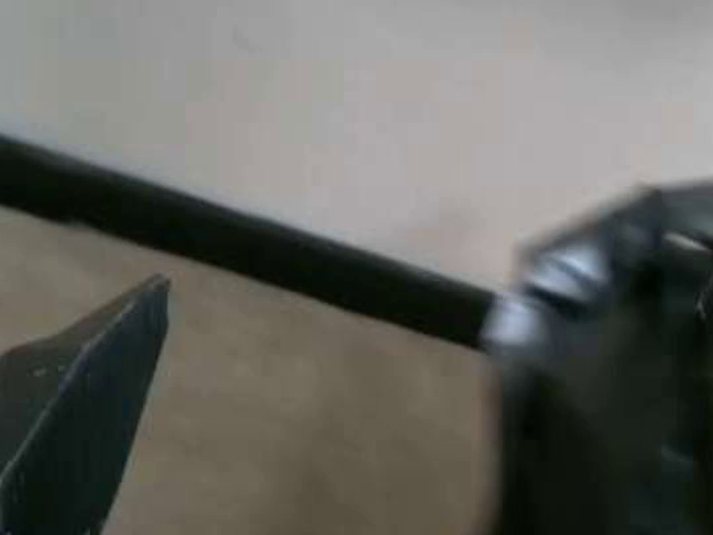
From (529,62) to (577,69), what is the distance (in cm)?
3.4

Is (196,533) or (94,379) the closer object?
(94,379)

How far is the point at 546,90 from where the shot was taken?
46.3 cm

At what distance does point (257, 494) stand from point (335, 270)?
161 mm

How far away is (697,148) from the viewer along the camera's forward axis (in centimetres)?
48.3

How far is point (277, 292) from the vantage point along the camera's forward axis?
0.55m

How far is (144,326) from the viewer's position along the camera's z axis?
117 mm

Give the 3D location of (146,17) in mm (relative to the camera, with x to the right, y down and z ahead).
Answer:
(-143, -128, 447)

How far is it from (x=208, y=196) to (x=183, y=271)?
0.05m

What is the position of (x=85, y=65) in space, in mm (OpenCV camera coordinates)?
(-193, -108, 468)

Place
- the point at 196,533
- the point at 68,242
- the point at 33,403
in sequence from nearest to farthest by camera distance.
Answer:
the point at 33,403 → the point at 196,533 → the point at 68,242

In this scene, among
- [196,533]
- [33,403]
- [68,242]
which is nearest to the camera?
[33,403]

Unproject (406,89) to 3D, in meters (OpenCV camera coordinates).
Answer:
(0.036, -0.096, 0.467)

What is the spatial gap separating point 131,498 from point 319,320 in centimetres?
18.8

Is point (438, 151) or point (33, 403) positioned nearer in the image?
point (33, 403)

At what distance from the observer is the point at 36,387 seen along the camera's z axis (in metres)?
0.09

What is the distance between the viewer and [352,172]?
50.8cm

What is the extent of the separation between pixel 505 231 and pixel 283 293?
19.1cm

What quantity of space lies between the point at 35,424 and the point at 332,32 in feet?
1.27

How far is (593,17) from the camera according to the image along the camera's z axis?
17.05 inches

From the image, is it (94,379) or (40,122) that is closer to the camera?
(94,379)

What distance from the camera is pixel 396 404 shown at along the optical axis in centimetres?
53.0

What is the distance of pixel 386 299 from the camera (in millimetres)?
564
